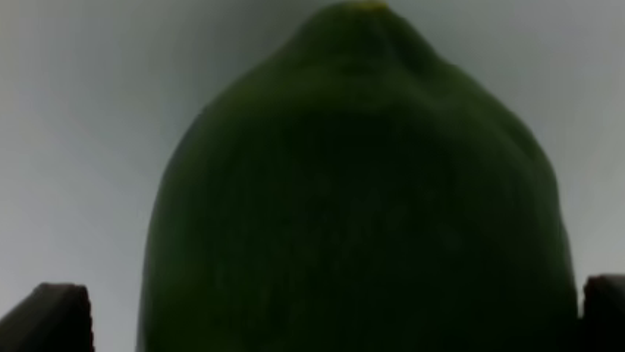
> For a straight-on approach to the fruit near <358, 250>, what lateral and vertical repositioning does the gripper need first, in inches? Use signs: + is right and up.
0.1, 1.0
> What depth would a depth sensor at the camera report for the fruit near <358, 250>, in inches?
3.6
